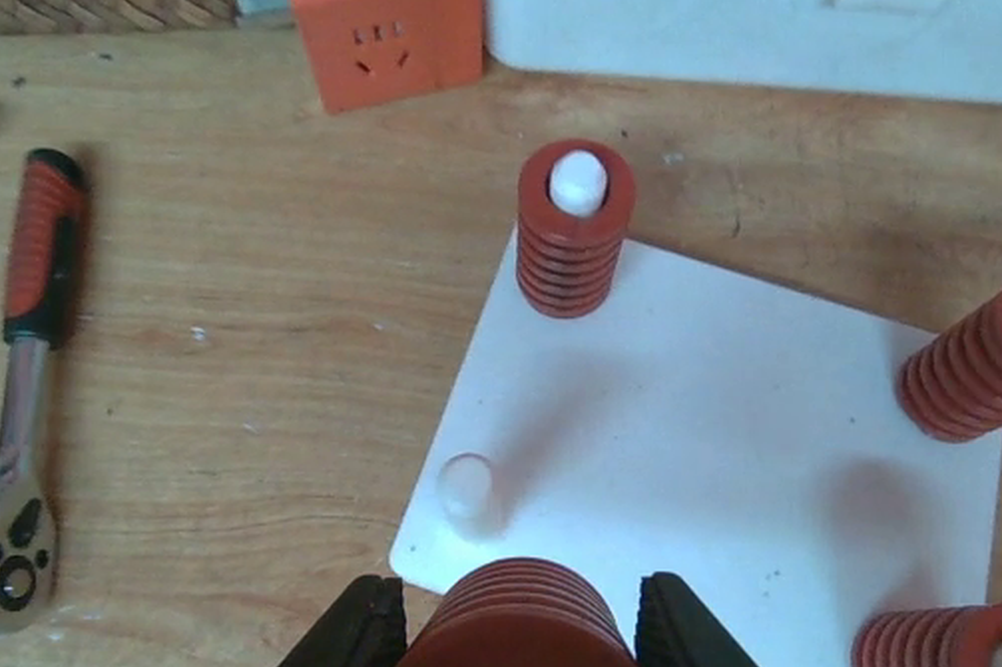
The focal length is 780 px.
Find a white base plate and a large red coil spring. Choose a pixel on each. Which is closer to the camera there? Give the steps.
White base plate: at (710, 429), depth ≈ 22.7 cm
Large red coil spring: at (923, 662), depth ≈ 17.4 cm
Compare the depths: 17.4 < 22.7
Answer: large red coil spring
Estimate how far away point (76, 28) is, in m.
0.272
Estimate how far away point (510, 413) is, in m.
0.227
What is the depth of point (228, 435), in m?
0.237
